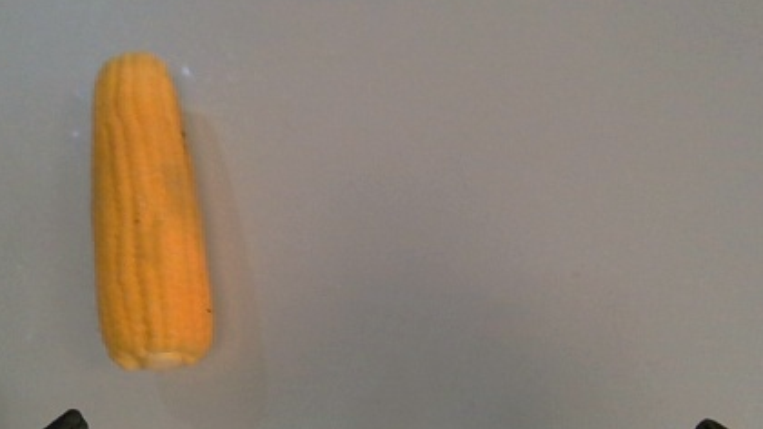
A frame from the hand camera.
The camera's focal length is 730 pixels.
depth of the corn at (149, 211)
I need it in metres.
0.320 m from the camera.
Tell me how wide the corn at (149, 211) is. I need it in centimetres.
Looks like 4.9 cm.
